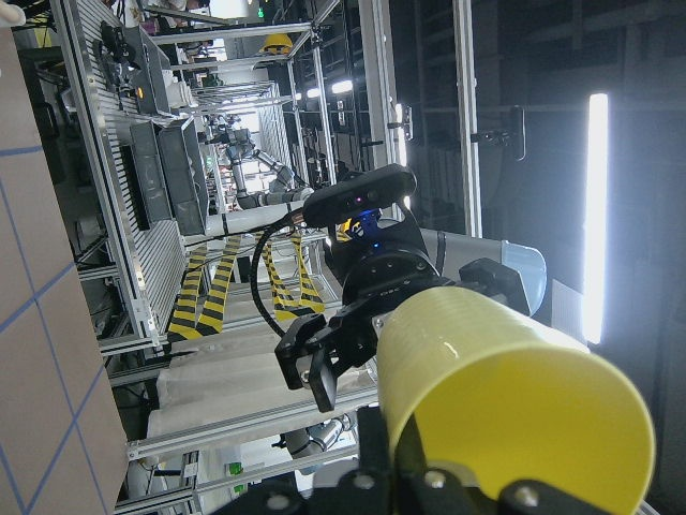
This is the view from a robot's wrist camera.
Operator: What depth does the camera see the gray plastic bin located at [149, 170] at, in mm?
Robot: 1760 mm.
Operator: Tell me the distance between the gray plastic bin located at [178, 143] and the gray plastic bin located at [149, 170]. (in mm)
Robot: 141 mm.
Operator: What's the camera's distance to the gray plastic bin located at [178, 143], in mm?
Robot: 1791 mm.
